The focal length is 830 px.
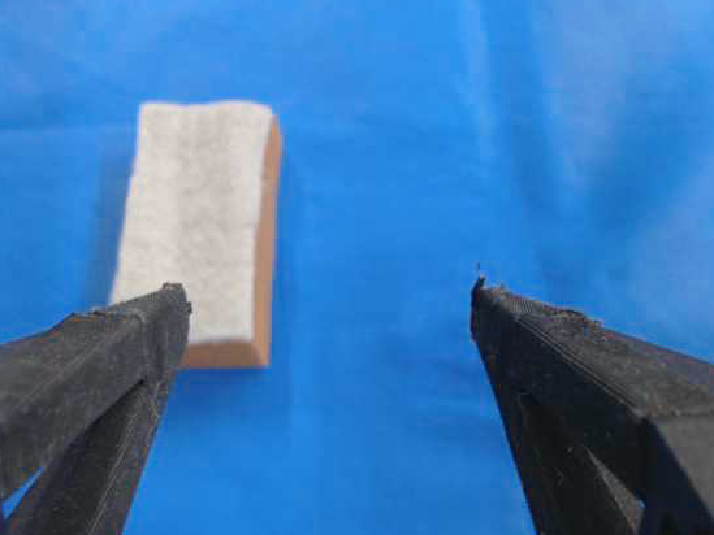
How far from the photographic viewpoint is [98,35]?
0.40m

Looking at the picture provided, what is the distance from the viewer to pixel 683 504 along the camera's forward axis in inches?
3.50

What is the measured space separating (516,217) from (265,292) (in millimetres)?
109

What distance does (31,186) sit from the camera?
35.6cm

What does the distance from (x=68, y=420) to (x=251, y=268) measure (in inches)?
7.10

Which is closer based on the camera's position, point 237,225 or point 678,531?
point 678,531

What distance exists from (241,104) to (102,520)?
0.726ft

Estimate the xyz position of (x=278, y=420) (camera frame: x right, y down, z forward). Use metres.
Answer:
(-0.028, 0.056, 0.299)

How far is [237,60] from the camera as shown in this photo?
0.39 meters

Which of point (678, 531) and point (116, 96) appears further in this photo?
point (116, 96)

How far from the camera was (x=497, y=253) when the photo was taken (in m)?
0.33

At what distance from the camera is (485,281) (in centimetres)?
32.8

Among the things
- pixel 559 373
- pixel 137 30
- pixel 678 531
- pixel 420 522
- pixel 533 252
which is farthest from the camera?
pixel 137 30

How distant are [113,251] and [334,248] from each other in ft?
0.30

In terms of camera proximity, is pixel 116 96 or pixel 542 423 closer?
pixel 542 423

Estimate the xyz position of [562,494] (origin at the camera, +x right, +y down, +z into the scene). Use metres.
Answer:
(0.032, 0.035, 0.128)

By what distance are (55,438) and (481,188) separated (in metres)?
0.27

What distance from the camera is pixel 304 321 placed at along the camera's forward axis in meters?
0.32

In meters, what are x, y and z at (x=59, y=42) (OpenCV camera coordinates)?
(-0.144, -0.109, 0.395)

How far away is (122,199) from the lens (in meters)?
0.35

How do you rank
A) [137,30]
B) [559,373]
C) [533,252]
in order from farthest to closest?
[137,30] → [533,252] → [559,373]

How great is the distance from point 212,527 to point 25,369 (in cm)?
18.8

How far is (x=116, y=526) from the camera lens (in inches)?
5.08
